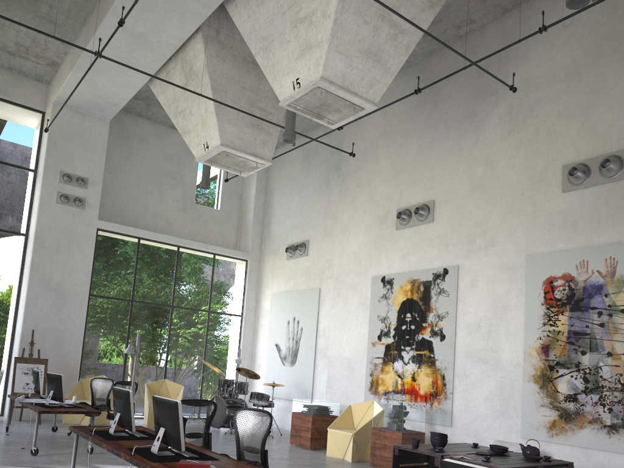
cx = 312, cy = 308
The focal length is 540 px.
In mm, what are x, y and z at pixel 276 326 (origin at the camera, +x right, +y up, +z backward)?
(-1021, -538, -15598)

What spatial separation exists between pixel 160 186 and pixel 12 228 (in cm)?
1872

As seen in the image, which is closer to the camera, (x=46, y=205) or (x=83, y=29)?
(x=83, y=29)

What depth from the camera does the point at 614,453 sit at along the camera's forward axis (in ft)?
24.8

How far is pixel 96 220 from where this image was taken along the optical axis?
13.8 meters

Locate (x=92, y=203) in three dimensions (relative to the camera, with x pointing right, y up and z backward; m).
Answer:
(-5.66, 2.71, -13.79)

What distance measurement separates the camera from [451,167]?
418 inches

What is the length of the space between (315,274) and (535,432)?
24.6ft

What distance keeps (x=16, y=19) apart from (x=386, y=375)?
10.8 m

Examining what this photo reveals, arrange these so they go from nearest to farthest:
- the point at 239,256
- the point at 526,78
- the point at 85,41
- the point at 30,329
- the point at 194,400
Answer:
the point at 194,400 < the point at 526,78 < the point at 85,41 < the point at 30,329 < the point at 239,256

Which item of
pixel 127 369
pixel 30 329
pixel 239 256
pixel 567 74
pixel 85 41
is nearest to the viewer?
pixel 567 74

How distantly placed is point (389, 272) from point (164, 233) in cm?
745

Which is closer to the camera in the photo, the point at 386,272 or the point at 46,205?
the point at 386,272

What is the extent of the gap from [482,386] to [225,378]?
2832cm

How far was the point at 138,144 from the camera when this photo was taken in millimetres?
15425

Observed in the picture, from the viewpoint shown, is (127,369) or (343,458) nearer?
(343,458)

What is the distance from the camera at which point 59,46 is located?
12224 mm

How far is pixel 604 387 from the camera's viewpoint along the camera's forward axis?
7.76 metres

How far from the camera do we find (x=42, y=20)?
445 inches

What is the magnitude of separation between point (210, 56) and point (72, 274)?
257 inches

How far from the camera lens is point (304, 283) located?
48.6ft

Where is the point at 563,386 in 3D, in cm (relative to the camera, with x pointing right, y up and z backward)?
(388, -120, -824)

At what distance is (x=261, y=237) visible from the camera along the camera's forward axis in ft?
55.4
